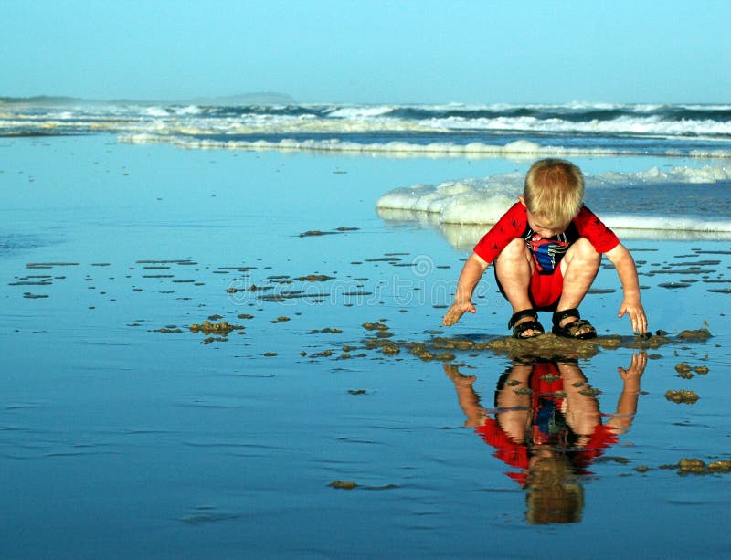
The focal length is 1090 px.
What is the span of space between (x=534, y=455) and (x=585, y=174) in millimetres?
12188

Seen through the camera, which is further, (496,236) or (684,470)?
(496,236)

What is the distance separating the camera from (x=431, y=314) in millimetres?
5793

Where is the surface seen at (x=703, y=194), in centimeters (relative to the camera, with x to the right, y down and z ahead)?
(372, -95, 1202)

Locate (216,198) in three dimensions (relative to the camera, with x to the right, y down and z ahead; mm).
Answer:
(-1659, -903, 12125)

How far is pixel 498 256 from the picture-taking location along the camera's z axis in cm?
502

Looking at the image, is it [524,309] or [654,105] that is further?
[654,105]

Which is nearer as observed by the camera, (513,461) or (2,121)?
(513,461)

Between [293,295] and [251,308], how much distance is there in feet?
1.47

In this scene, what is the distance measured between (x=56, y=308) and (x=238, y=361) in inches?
65.2

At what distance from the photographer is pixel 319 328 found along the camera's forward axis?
212 inches

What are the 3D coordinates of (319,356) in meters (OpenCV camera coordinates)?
(-0.20, 0.33, 4.74)

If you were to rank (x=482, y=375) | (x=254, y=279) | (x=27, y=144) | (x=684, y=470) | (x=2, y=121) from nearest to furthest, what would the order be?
1. (x=684, y=470)
2. (x=482, y=375)
3. (x=254, y=279)
4. (x=27, y=144)
5. (x=2, y=121)

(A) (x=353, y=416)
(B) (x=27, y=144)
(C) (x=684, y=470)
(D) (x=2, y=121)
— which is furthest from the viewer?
(D) (x=2, y=121)

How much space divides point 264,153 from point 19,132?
46.4ft

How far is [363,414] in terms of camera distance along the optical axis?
377 centimetres

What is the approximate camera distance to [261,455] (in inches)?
129

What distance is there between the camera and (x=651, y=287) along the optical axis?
6.52 metres

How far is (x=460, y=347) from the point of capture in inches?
195

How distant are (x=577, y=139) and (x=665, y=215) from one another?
22.0 metres

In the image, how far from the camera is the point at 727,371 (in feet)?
14.7

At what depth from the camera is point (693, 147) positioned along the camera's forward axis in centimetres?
2572

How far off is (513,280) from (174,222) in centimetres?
550
